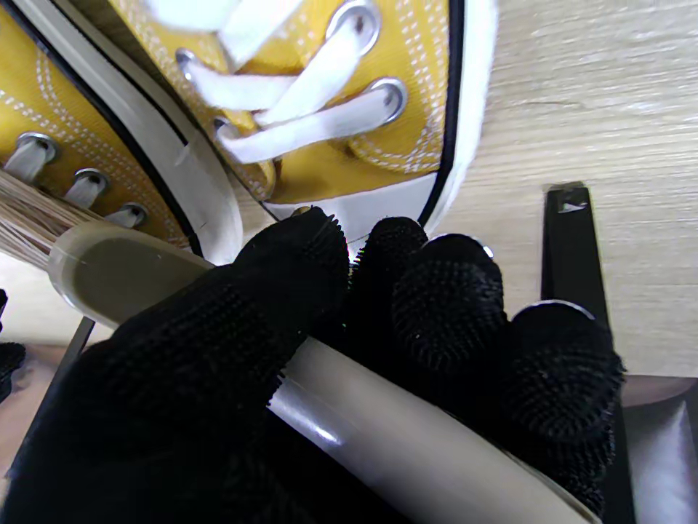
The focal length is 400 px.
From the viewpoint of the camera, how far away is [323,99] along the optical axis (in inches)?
3.44

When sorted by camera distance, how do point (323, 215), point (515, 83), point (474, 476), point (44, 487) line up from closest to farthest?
1. point (44, 487)
2. point (474, 476)
3. point (323, 215)
4. point (515, 83)

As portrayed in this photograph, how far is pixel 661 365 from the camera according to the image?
0.943 feet

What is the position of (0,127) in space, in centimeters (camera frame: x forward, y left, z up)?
(11.2, 10.3, 4.0)

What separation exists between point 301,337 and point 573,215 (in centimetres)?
13.0

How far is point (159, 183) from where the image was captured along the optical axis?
0.447 feet

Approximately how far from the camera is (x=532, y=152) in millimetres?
152

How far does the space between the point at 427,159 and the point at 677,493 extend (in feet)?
1.061

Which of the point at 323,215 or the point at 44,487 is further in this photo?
the point at 323,215

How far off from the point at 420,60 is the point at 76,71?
0.319ft

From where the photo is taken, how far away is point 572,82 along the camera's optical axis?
12.7 centimetres

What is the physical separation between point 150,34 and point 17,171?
7.6 centimetres

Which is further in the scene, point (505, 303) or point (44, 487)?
point (505, 303)

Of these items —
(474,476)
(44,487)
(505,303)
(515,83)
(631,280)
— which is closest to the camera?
(44,487)

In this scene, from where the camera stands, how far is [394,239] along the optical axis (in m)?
0.109

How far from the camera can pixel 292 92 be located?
0.281 feet

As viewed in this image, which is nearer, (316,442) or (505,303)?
(316,442)

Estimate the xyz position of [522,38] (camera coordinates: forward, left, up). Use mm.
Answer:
(118, -49, 63)

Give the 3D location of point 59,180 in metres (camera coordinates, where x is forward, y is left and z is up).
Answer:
(0.130, 0.098, 0.027)

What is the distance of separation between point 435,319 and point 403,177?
0.144 ft

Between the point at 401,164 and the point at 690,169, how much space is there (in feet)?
0.378

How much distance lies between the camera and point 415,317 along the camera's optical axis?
0.084 m

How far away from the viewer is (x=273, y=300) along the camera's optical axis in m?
0.072
